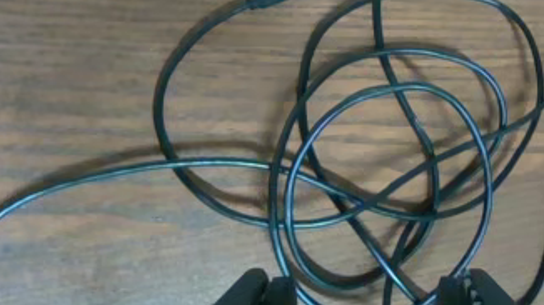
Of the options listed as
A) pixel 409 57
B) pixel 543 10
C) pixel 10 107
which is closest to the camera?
pixel 10 107

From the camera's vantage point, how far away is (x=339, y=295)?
1.012ft

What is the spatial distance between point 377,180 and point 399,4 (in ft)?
0.385

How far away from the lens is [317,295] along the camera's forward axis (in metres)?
0.306

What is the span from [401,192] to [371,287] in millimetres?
58

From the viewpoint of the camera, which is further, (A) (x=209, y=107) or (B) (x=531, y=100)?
(B) (x=531, y=100)

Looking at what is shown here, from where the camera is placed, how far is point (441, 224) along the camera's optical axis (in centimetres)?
32.8

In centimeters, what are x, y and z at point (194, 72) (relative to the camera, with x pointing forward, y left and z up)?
(30.4, 4.1, 4.4)

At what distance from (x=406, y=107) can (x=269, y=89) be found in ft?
0.283

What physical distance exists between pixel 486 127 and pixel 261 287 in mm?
298

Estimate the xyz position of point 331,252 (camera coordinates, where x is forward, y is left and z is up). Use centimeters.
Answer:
(31.0, -3.4, -5.6)

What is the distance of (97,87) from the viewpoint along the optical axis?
0.291 meters

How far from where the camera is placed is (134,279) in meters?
0.285

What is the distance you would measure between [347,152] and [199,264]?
0.102m

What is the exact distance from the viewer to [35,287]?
27.4 cm

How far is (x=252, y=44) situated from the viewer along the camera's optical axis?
1.028 ft

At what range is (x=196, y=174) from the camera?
29.8cm

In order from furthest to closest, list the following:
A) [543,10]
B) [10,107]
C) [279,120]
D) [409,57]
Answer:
[543,10] > [409,57] > [279,120] > [10,107]

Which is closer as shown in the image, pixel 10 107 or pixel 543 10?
pixel 10 107

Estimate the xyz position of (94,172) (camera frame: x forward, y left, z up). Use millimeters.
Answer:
(286, 85, -9)

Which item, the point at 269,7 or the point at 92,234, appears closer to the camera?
the point at 92,234

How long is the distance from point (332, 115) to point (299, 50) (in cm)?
4.7

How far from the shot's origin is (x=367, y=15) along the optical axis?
1.097 ft
